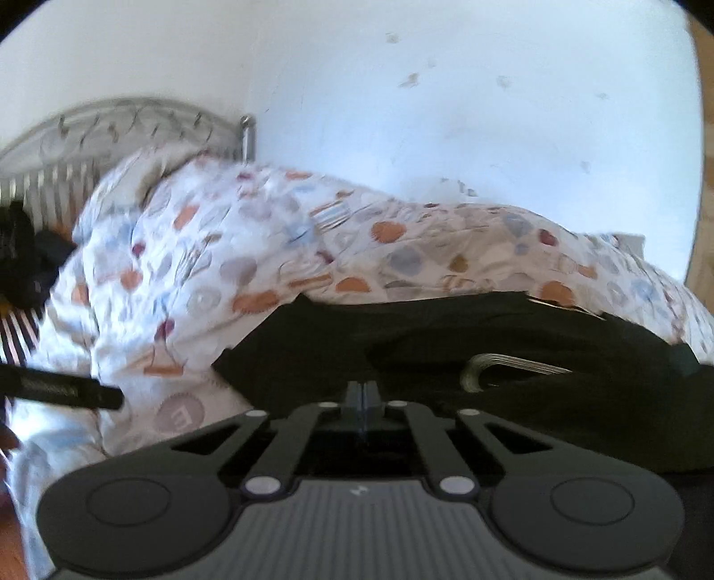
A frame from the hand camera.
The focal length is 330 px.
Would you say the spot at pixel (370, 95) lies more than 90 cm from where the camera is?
yep
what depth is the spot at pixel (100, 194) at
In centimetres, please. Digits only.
64.3
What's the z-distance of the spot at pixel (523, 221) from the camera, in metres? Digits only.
0.574
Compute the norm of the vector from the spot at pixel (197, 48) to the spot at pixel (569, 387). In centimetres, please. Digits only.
196.7
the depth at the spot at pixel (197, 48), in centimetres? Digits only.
114.1
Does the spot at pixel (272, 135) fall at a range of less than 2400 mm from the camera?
yep
